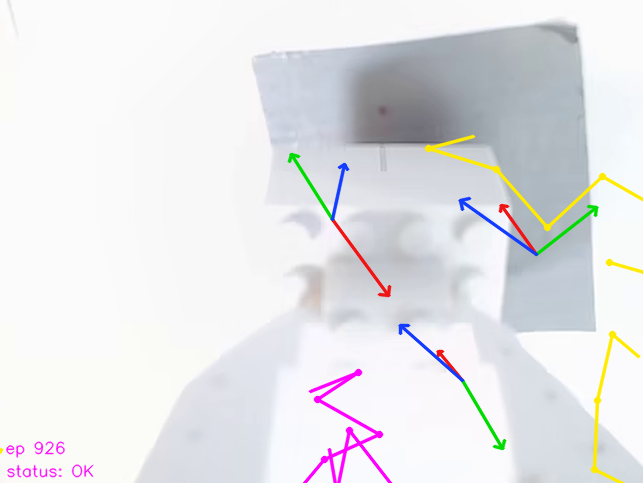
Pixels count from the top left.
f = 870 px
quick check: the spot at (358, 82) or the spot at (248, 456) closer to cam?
the spot at (248, 456)
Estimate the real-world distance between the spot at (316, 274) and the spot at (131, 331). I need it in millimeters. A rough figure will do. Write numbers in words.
sixty-eight millimetres
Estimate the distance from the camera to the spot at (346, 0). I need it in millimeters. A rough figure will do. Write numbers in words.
one hundred twenty-nine millimetres
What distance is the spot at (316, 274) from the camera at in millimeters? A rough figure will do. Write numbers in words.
one hundred sixteen millimetres
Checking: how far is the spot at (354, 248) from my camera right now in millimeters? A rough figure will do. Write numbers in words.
one hundred fourteen millimetres
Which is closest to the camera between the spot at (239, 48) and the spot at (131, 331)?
the spot at (239, 48)
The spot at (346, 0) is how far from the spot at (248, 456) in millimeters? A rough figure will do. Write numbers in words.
seventy-four millimetres
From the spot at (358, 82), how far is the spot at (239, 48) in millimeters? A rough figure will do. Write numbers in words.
twenty millimetres
